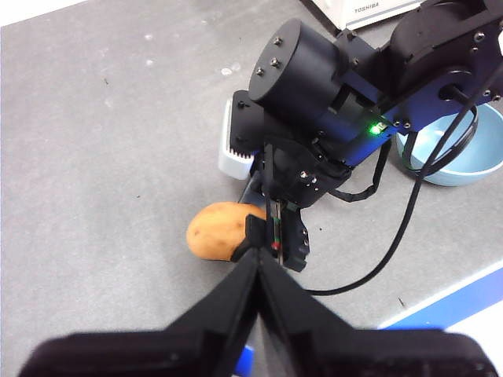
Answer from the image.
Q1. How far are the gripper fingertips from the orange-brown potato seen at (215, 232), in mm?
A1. 190

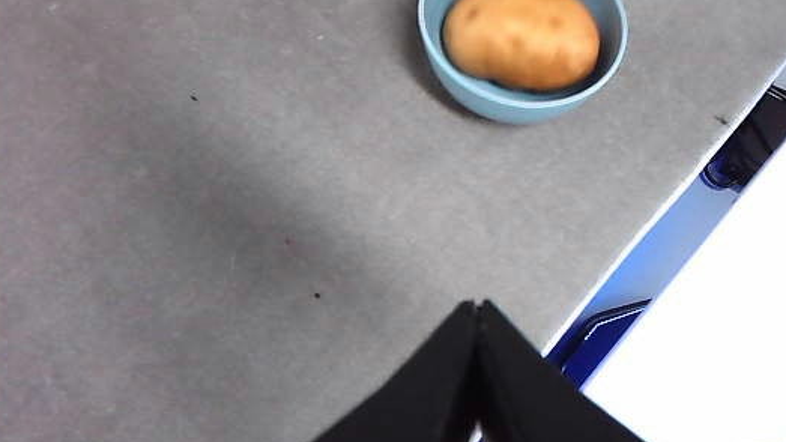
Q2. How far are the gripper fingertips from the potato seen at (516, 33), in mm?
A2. 295

